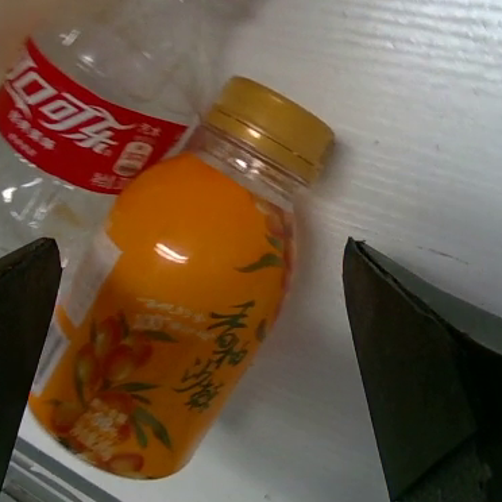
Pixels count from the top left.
Q: Do you know how wide the bottle at (x=166, y=311) is (cm)? Digits only.
A: 5.8
Q: how long is the thing, the bottle at (x=166, y=311)
Report lengths in cm. Digits only.
A: 11.6
